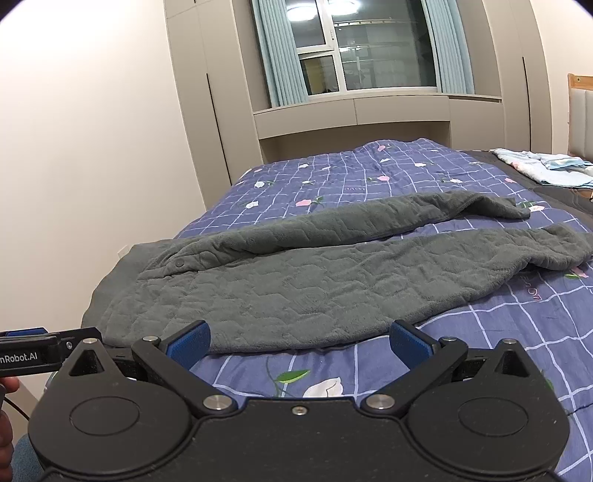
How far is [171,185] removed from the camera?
165.0 cm

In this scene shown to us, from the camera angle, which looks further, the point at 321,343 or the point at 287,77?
the point at 287,77

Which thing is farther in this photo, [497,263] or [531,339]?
[497,263]

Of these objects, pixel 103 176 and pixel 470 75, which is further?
pixel 470 75

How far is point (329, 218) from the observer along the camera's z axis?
45.2cm

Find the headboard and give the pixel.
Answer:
[580, 114]

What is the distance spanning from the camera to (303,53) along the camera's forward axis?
1.943 meters

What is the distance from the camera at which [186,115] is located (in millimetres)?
1729

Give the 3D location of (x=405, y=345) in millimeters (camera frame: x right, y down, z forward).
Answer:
(45, 39, 110)

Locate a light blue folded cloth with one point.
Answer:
(549,169)

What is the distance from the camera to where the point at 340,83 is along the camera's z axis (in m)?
2.063

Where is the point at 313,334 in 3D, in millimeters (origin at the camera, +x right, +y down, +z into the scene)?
(13, 82, 282)

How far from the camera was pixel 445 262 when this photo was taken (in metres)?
0.333

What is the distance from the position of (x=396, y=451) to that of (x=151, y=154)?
1800 millimetres

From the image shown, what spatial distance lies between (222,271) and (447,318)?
13.11 inches

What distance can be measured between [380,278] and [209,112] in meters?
1.868

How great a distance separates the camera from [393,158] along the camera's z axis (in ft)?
3.323

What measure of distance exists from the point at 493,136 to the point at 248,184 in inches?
68.54

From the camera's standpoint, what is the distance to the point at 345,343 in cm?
27.5
